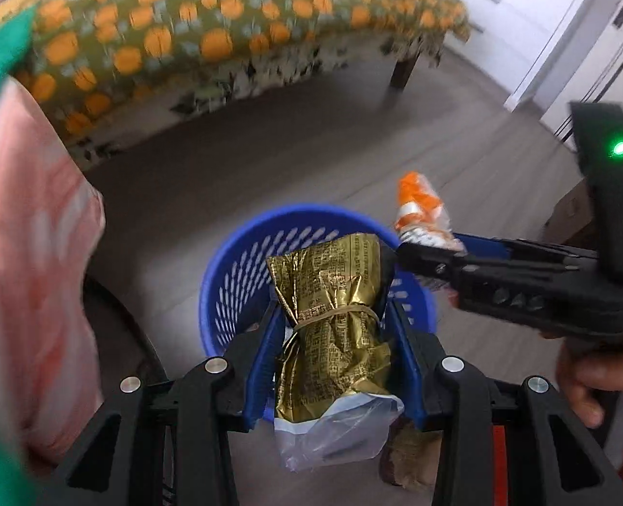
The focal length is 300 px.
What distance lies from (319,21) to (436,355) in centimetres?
53.3

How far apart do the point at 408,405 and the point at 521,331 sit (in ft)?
2.443

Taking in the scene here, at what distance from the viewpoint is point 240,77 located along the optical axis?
0.505 meters

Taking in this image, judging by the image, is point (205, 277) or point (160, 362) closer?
point (205, 277)

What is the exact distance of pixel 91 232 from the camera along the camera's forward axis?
0.321 m

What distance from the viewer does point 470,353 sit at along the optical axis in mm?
558

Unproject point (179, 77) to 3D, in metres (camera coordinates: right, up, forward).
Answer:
(-0.197, 0.250, 0.344)

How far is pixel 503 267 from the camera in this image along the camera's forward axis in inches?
4.19

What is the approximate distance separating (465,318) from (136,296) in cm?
69.7

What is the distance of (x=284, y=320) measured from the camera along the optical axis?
112mm

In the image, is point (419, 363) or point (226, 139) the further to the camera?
point (226, 139)

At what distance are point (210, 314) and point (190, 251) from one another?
0.323 meters

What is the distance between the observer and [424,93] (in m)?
1.006

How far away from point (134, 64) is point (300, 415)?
0.430 meters

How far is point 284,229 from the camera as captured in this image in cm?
36.2

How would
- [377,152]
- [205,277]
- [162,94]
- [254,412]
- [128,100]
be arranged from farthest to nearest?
[377,152] → [162,94] → [128,100] → [205,277] → [254,412]

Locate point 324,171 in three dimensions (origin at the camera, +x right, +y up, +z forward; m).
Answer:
(0.030, 0.202, 0.712)

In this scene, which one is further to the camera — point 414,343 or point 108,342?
point 108,342

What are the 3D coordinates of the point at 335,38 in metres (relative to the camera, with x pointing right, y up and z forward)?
(0.037, 0.408, 0.457)

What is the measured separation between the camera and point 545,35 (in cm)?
76.0

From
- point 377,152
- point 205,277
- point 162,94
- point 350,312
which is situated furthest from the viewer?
point 377,152

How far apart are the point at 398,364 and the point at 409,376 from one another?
11 mm

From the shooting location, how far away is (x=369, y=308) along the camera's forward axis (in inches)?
3.98
